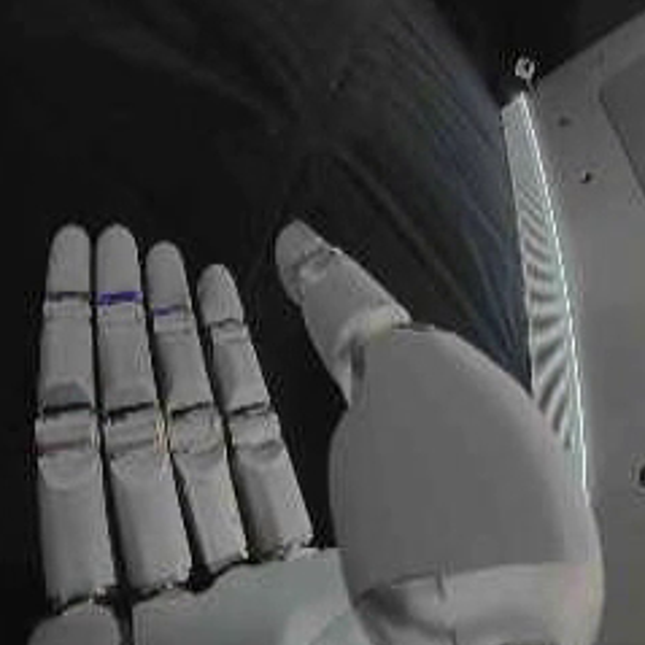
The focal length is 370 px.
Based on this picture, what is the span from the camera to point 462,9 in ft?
6.535

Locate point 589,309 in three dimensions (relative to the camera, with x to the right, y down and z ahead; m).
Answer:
(1.175, -0.059, 1.356)

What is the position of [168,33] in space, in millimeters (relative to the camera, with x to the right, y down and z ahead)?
(-349, -536, 700)

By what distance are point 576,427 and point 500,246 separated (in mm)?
726

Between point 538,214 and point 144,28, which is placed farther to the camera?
point 538,214

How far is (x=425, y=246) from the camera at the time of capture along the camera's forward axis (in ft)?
3.694

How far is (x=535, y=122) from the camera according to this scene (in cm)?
197.6

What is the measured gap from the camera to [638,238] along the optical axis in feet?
4.039

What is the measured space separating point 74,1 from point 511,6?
2.412m

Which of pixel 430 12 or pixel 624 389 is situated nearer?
pixel 624 389

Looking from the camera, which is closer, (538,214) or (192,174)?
(192,174)

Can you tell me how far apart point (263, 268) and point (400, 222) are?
0.528 metres

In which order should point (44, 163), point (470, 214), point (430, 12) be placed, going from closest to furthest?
point (44, 163) < point (470, 214) < point (430, 12)

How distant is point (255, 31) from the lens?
0.872m

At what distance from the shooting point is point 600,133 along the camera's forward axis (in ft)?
5.039

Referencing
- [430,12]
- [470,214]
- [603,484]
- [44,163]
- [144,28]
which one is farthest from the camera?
[430,12]

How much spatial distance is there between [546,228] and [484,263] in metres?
0.616

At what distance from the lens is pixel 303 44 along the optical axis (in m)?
0.985

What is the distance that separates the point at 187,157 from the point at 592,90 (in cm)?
225.4

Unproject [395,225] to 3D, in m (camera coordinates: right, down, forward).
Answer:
(0.214, -0.230, 1.049)

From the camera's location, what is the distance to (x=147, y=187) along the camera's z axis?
60.7cm

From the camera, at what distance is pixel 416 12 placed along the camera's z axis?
1673 millimetres

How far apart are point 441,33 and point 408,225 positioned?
1.397 metres
